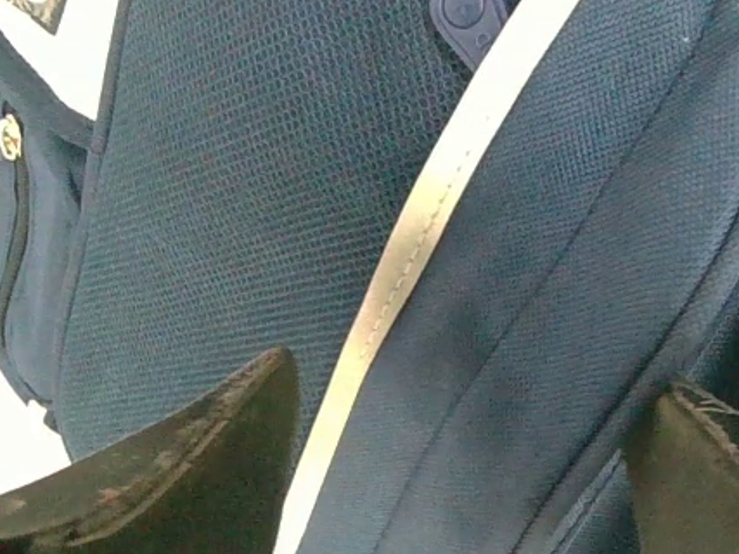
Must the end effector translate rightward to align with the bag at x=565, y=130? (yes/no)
Yes.

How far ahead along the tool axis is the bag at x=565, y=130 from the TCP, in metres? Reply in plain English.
That'd be 0.018 meters.

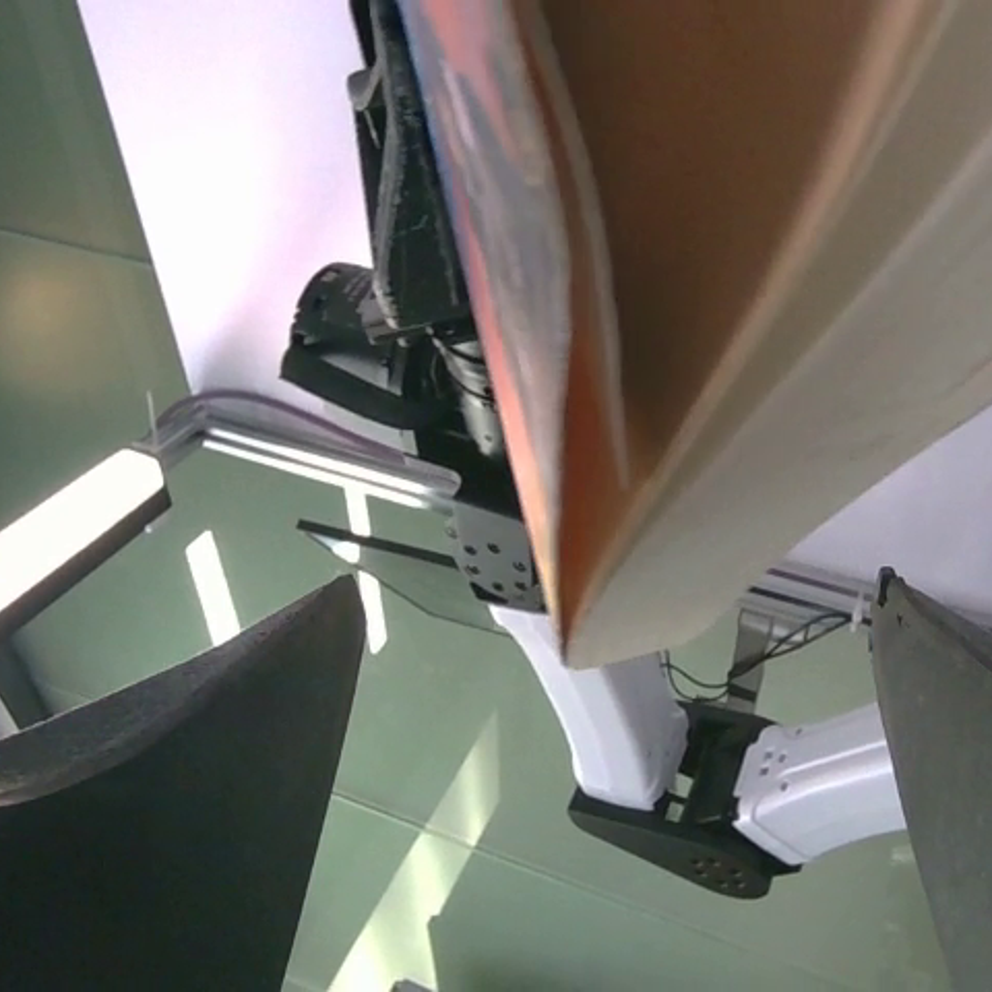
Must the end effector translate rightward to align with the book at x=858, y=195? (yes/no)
Yes.

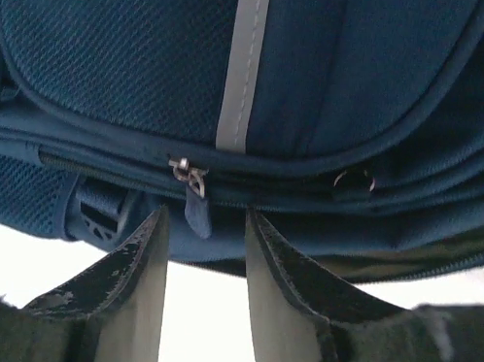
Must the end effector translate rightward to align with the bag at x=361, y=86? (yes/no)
Yes.

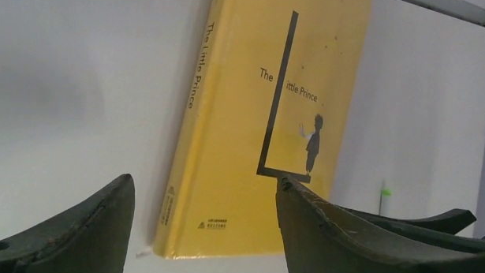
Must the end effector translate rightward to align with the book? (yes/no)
Yes.

